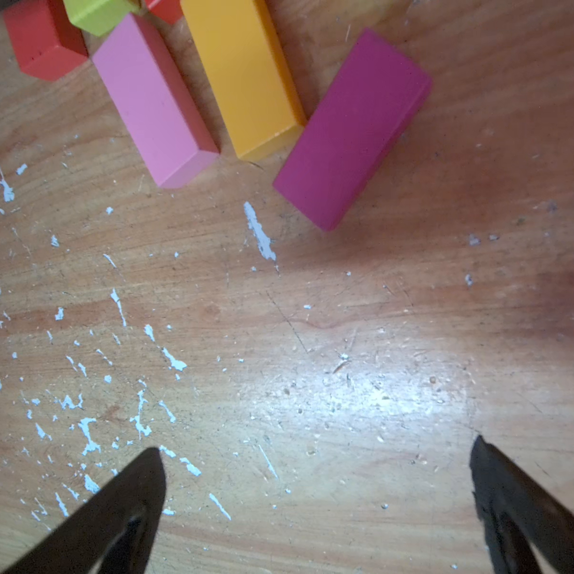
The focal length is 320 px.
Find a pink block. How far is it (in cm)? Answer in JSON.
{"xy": [135, 64], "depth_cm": 13.8}
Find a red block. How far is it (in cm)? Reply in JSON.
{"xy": [49, 46], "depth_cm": 15.1}
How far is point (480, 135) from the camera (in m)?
0.117
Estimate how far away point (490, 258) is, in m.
0.124
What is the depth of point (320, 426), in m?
0.163
